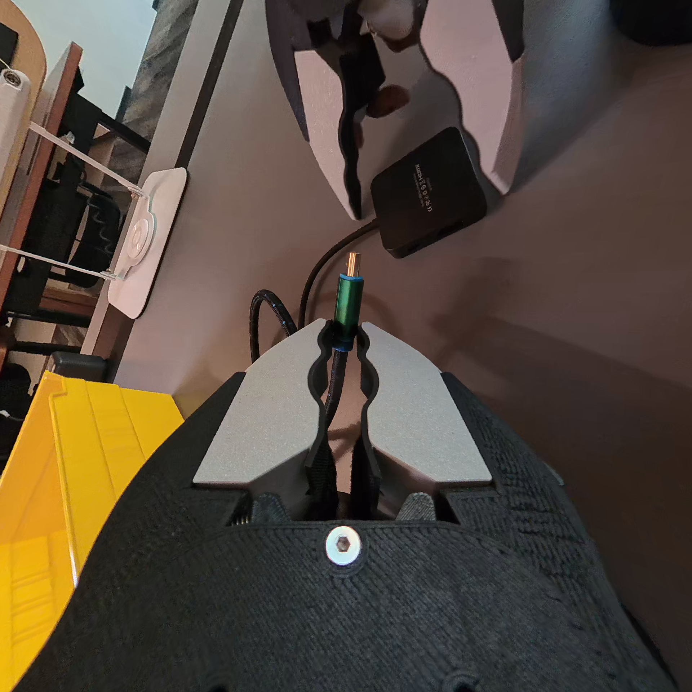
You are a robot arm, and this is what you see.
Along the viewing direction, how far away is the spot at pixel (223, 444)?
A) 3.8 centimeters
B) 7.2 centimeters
B) 7.2 centimeters
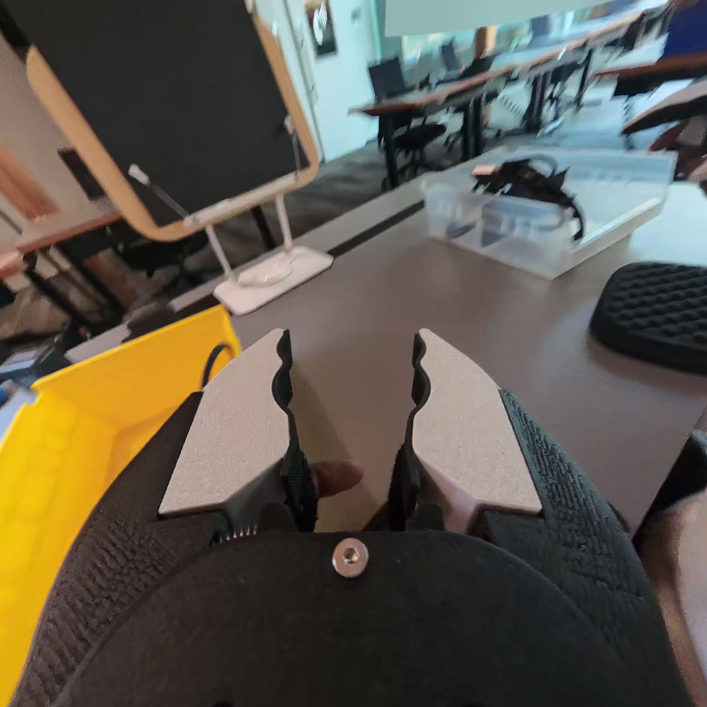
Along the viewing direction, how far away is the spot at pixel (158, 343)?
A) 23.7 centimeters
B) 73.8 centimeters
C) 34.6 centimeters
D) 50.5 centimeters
C) 34.6 centimeters
